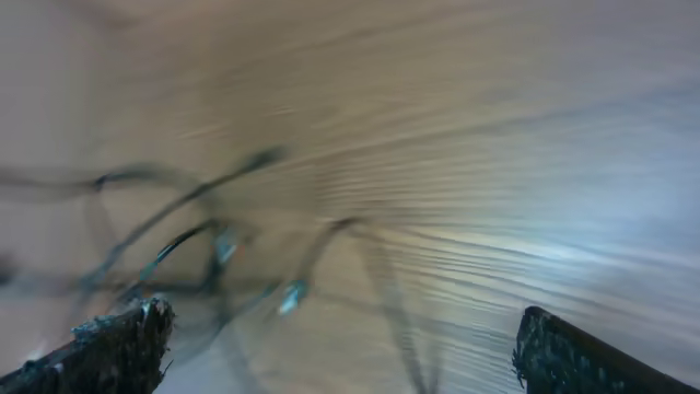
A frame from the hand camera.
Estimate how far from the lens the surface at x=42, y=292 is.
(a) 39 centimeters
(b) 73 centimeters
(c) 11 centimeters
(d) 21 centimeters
(b)
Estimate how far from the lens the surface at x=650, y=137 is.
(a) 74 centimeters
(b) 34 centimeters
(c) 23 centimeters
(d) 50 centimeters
(c)
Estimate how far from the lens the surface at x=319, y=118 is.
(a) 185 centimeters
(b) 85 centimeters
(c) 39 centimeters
(c)
